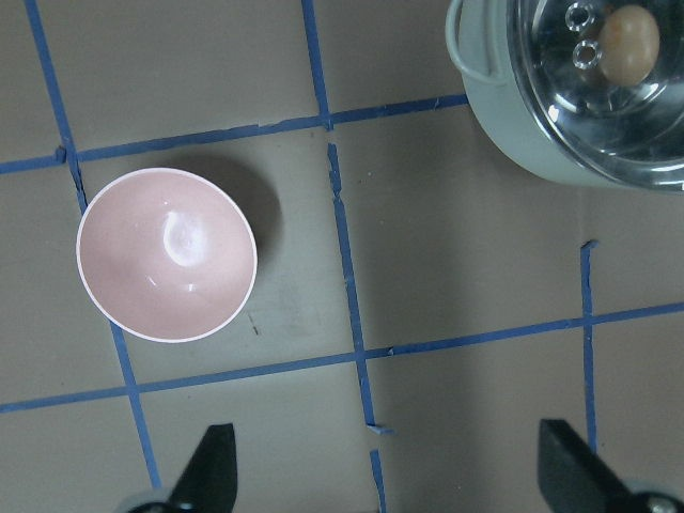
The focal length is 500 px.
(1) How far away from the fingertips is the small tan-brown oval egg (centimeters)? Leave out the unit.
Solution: 37.1
